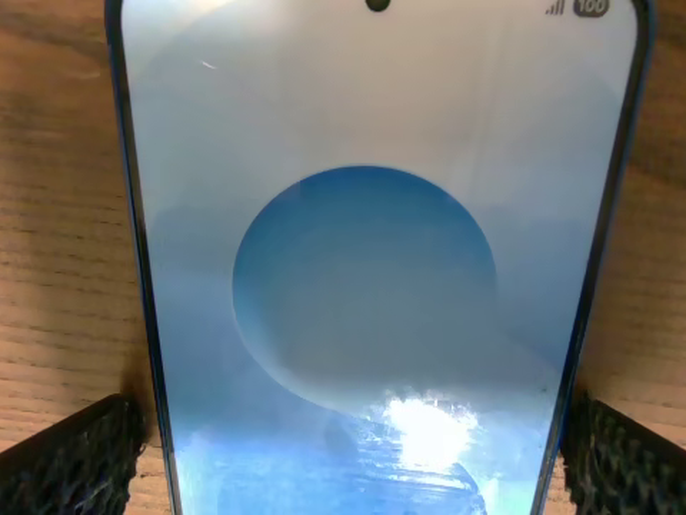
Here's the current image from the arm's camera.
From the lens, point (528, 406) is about 9.2 cm away.
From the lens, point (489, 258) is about 8.1 cm away.
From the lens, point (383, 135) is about 7.5 cm away.
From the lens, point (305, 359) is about 8.9 cm away.
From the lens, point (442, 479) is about 9.7 cm away.
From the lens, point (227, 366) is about 9.0 cm away.
